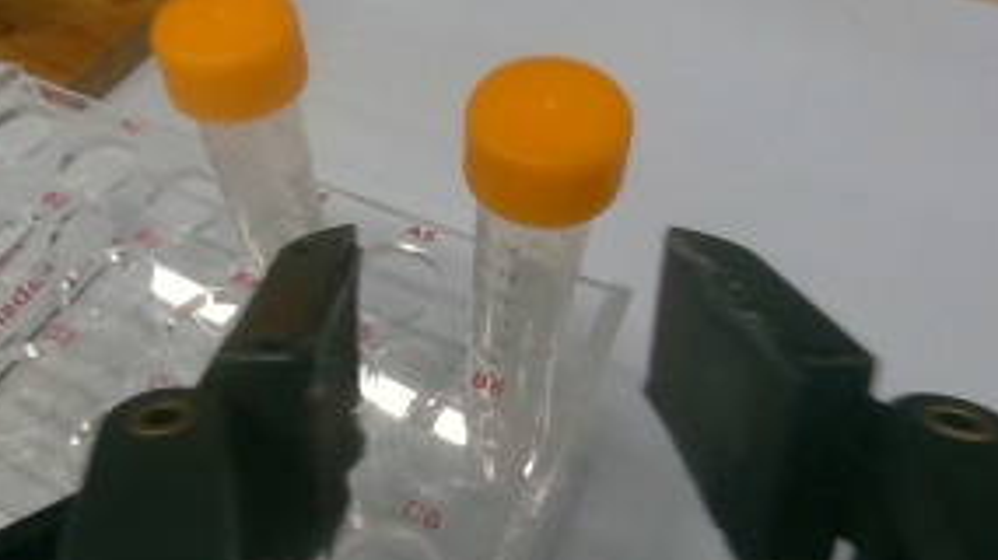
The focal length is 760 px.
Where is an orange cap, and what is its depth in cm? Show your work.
Location: (225, 29)
Endpoints: (164, 65), (301, 35)
Size in the image = sqrt((301 - 164)^2 + (65 - 35)^2) = 140 px
True size: about 1.9 cm
Distance from the camera = focal length * true size / size in the image = 760 * 1.9 / 140 = 10.3 cm
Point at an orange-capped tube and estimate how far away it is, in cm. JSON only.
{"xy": [551, 124], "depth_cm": 9.1}
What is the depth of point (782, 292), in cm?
8.3
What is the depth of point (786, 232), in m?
0.232
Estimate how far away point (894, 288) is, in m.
0.219
